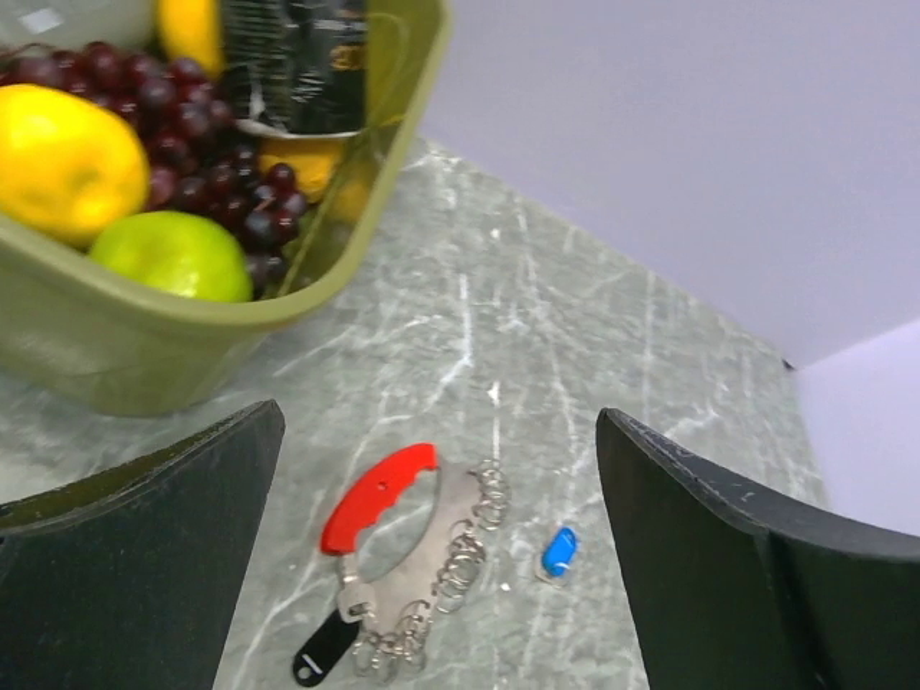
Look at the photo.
Distance the end effector must still advance to come level with the tiny blue-headed key, in centimeters? Use a full sentence.
=> To be level with the tiny blue-headed key, the gripper must still advance 8.4 cm.
Work out how far left or right the tiny blue-headed key is from the claw. Give it in centimeters. Use a full sentence.
=> The lateral shift required before the jaws line up with the tiny blue-headed key is 9.0 cm to the right.
